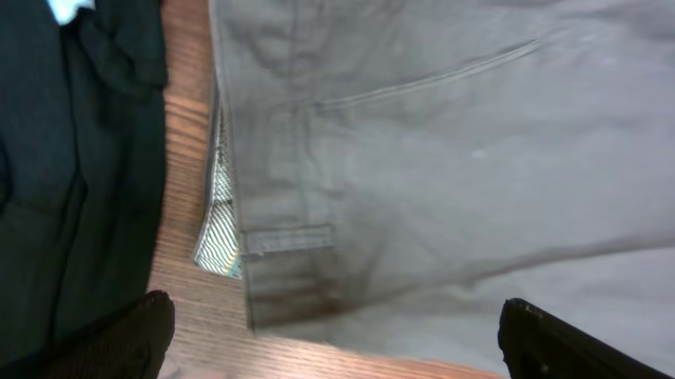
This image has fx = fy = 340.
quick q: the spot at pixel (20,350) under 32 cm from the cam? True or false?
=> true
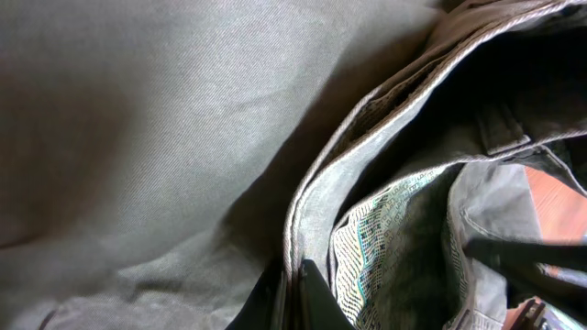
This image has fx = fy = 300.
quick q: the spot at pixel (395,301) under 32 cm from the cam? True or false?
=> true
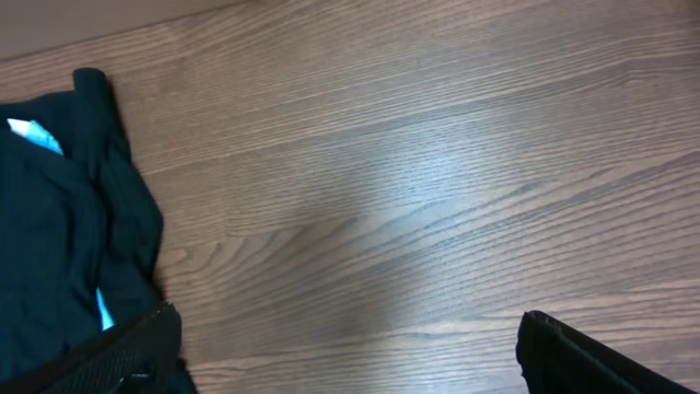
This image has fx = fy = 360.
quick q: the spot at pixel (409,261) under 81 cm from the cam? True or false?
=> true
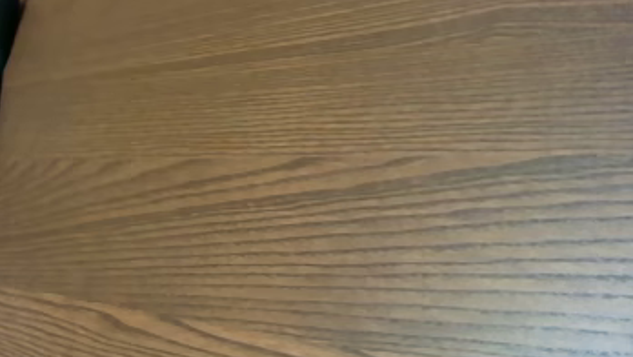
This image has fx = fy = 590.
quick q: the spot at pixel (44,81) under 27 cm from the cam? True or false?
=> false
